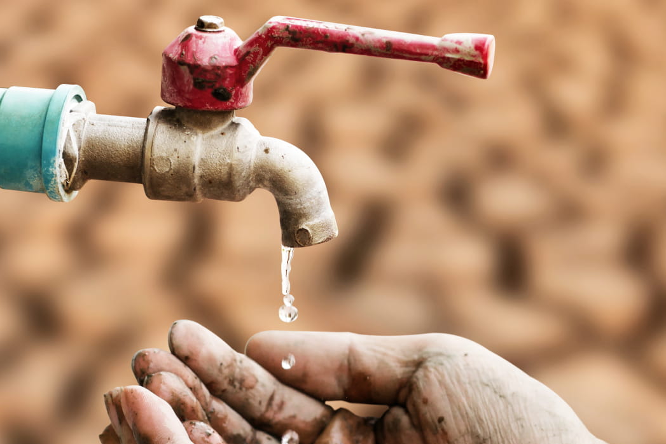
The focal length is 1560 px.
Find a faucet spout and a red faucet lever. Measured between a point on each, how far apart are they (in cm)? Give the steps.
Faucet spout: pixel (205, 164), depth ~ 49.1 cm
Red faucet lever: pixel (237, 60), depth ~ 47.9 cm
Difference across the image ~ 3.3 cm
Depth difference = 49.1 - 47.9 = 1.2 cm
Distance = sqrt(difference across the image**2 + depth difference**2) = sqrt(3.3**2 + 1.2**2) = 3.5 cm
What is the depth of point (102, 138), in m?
0.49
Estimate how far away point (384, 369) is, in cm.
62.1
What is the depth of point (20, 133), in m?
0.47
